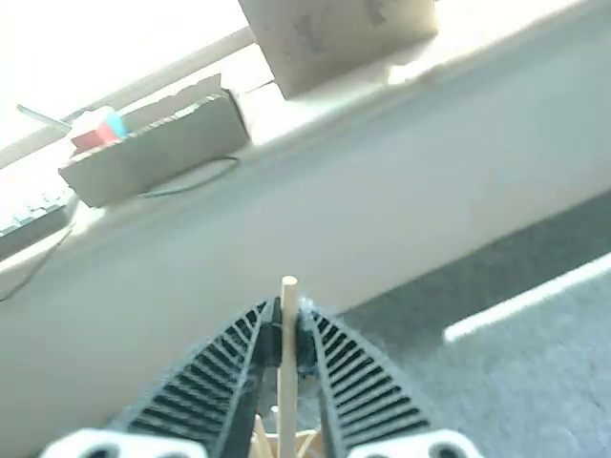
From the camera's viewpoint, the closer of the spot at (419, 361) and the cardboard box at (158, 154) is the cardboard box at (158, 154).
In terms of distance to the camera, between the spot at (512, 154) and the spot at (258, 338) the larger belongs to the spot at (512, 154).
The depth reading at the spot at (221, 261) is 505 mm.
